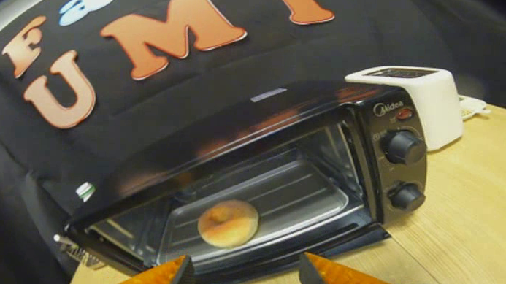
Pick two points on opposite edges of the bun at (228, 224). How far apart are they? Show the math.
Physical size ≈ 7.0 cm
Opposite edges: (199, 235), (258, 214)
Size in the image = √((258 − 199)² + (235 − 214)²) = 63 px
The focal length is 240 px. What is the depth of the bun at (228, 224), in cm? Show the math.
Depth = focal length × physical size / size in the image = 240 × 7.0 / 63 = 26.7 cm
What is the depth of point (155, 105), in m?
0.603
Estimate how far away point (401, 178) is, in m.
0.178
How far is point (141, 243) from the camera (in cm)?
27.8
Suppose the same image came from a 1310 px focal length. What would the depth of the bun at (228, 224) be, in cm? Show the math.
Depth = focal length × physical size / size in the image = 1310 × 7.0 / 63 = 145.6 cm
